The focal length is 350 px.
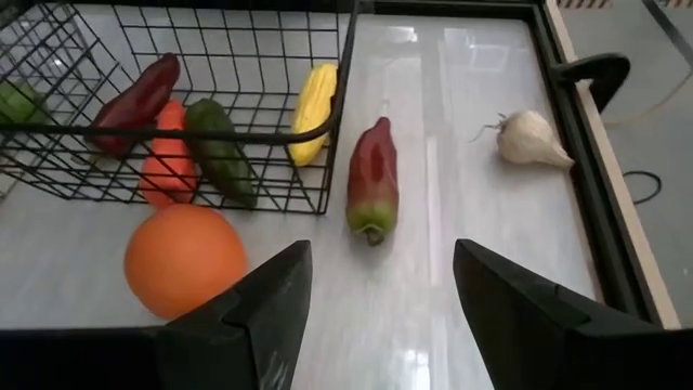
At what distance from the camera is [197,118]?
0.31 meters

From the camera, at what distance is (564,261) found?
0.27 meters

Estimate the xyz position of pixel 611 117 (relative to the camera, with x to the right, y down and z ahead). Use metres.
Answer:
(1.172, -0.357, 1.568)

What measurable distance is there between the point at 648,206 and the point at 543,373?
1614 millimetres

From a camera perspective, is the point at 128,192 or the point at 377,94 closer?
the point at 128,192

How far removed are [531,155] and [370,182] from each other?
0.15 metres

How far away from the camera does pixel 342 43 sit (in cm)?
44.7

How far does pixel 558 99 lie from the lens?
35.8 centimetres

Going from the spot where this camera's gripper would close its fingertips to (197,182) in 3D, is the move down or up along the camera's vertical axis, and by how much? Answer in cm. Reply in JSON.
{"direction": "up", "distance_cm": 3.1}

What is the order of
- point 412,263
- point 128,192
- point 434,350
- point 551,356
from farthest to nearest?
point 128,192 → point 412,263 → point 434,350 → point 551,356

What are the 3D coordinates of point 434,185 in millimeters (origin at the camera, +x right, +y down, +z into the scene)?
(75, -10, 315)

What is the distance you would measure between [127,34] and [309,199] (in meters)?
0.39

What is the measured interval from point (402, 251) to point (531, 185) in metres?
0.14

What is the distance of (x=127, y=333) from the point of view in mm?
36

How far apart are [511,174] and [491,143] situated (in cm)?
4.0

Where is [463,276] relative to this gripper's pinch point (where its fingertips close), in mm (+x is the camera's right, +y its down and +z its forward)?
(21, 4, -12)

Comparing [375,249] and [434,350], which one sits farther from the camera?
[375,249]

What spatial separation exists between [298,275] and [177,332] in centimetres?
4.8

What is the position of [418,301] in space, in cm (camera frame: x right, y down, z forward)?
(4.9, 7.6, 25.5)

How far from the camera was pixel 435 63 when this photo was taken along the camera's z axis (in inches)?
16.43

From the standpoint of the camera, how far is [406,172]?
1.065 feet

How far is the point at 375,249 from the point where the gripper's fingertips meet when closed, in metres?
0.17

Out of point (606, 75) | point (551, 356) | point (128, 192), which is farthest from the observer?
point (606, 75)

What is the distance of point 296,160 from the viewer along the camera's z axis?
308 millimetres

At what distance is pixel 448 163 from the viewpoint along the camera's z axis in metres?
0.33

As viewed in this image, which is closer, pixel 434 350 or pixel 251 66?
pixel 434 350

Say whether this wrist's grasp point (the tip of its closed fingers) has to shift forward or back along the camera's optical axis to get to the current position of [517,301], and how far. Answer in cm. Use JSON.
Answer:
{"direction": "back", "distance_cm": 3.7}
